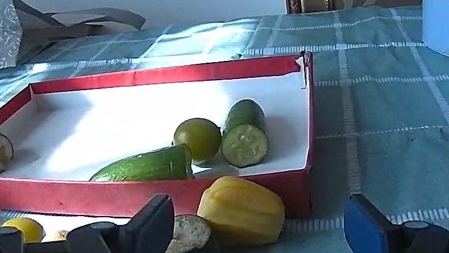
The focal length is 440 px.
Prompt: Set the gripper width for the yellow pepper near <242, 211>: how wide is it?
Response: approx. 4.8cm

